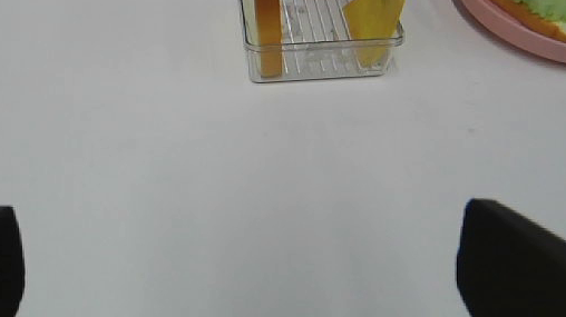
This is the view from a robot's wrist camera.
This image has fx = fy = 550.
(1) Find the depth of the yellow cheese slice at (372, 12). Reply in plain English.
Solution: The yellow cheese slice at (372, 12) sits about 49.9 cm away.
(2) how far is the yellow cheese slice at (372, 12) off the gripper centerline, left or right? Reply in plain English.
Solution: It's 12.5 cm to the right.
